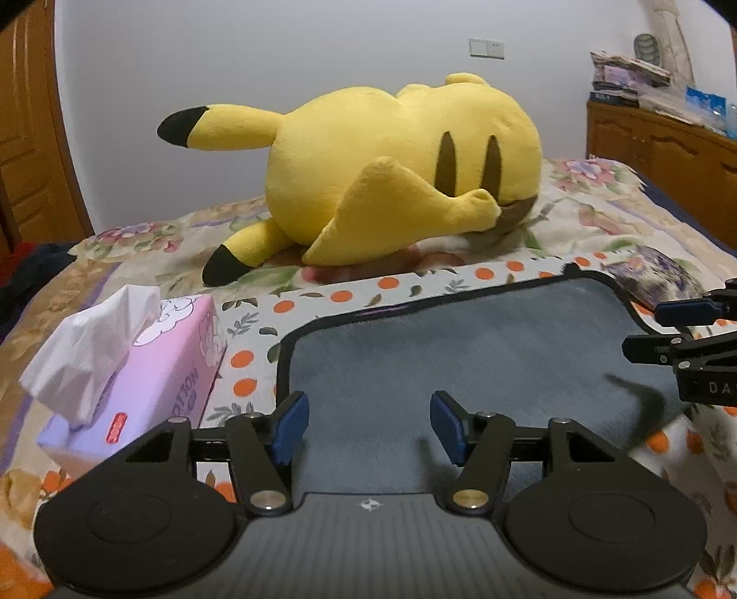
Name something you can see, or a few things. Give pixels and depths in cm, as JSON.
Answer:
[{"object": "floral bed", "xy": [599, 207], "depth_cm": 54.9}, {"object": "grey towel", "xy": [460, 349], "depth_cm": 24.1}, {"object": "yellow plush", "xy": [392, 170], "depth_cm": 29.7}, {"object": "white wall", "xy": [276, 60], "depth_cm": 106.6}]

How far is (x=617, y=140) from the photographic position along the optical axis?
117.0 cm

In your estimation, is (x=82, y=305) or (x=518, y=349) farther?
(x=82, y=305)

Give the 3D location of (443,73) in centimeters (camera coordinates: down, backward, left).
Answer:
(-106.3, -118.9, -31.1)

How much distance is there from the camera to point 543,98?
49.88 inches

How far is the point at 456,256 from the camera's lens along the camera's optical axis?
0.432m

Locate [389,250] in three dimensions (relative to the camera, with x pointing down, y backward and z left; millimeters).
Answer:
(-76, -383, -20)

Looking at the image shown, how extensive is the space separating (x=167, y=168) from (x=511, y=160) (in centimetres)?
147.1

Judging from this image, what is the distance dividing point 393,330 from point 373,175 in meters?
0.145

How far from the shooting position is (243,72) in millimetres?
1069

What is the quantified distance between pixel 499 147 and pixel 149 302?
414mm

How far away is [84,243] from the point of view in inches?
21.83

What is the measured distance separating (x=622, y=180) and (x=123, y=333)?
3.307 feet

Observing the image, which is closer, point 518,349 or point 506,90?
point 518,349

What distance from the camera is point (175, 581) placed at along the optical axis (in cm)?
3.3

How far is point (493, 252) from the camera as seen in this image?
0.449 metres

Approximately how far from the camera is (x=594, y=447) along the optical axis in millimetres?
76
